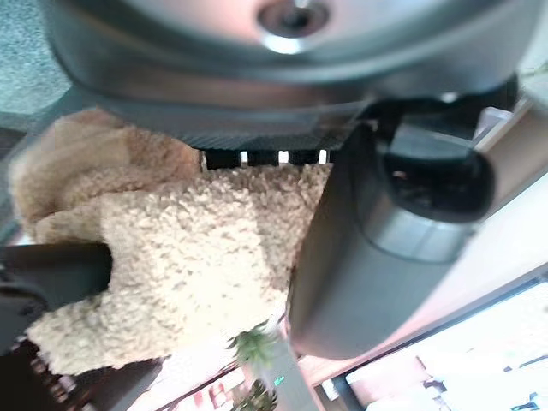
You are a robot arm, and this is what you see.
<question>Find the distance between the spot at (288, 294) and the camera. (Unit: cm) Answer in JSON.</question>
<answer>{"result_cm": 10.4}</answer>
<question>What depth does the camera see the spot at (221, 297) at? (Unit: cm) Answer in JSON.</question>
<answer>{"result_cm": 10.5}</answer>
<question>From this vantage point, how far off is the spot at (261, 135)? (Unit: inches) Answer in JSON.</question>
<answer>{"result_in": 2.8}</answer>
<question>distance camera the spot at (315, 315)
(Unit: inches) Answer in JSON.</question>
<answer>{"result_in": 3.1}</answer>
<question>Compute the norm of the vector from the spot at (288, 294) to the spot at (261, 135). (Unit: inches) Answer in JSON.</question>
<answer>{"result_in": 2.5}</answer>
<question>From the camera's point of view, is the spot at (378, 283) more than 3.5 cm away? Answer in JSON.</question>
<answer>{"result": true}</answer>
